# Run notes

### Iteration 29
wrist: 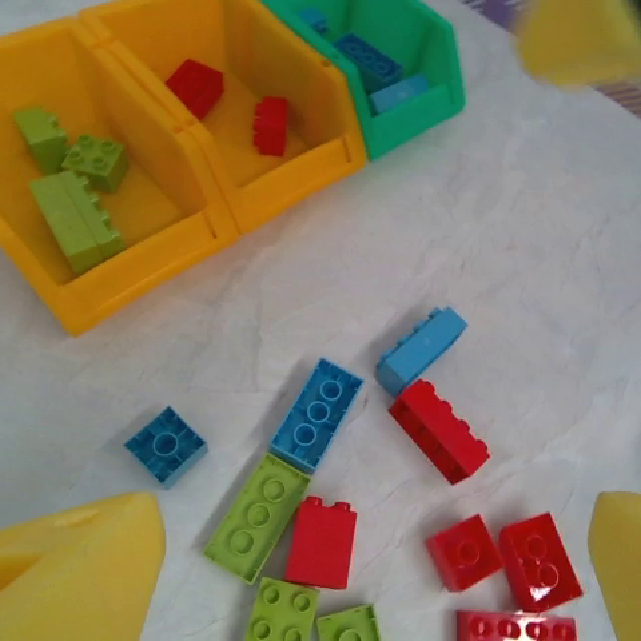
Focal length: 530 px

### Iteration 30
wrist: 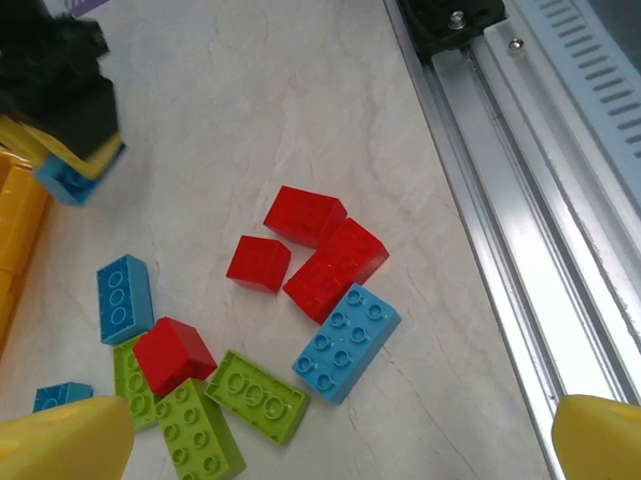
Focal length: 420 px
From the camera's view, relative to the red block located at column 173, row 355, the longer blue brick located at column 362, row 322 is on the right.
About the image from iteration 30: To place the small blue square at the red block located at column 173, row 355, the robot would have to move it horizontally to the right in the image.
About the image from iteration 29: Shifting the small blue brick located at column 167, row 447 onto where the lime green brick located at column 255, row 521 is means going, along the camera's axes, 49 millimeters right, 42 millimeters down and 0 millimeters forward.
